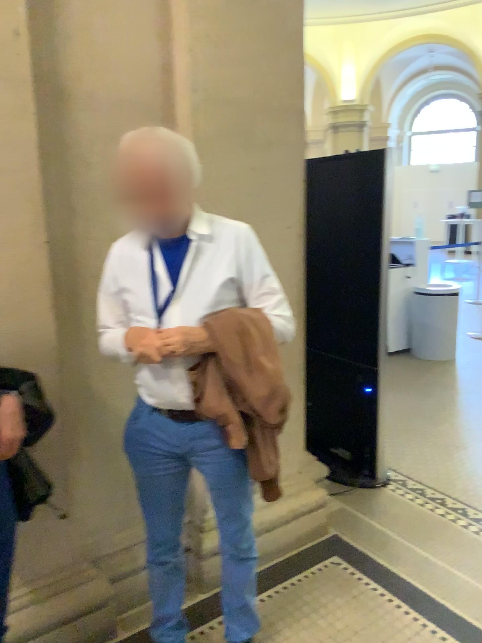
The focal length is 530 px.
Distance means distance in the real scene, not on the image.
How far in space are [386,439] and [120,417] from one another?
6.99ft

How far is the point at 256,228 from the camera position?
219 centimetres

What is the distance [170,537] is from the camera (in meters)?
1.73

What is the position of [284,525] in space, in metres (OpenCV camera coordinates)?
(0.19, 0.94, 2.43)

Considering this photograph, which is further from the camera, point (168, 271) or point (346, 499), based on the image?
point (346, 499)

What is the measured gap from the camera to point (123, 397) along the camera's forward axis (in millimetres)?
2086

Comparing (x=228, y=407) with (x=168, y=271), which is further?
(x=168, y=271)

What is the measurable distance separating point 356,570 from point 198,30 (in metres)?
2.26

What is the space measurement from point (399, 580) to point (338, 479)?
833 millimetres

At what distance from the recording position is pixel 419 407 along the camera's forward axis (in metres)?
4.14

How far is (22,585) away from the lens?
1.80 metres

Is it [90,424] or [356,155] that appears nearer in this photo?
[90,424]

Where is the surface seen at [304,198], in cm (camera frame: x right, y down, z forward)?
(29, -56, 246)

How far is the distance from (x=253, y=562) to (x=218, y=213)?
1.34 m

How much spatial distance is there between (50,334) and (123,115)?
810 millimetres

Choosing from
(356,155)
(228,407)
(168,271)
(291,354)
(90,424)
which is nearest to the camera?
(228,407)

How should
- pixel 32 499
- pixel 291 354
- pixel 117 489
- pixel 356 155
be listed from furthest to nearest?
pixel 356 155 → pixel 291 354 → pixel 117 489 → pixel 32 499

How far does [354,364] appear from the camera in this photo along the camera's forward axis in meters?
3.03

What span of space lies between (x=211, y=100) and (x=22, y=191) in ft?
2.56

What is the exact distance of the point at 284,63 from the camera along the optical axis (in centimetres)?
215

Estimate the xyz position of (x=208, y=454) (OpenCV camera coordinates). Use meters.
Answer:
(-0.10, 0.40, 1.56)

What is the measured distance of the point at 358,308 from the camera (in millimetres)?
2953

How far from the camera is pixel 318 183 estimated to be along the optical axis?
3006 millimetres
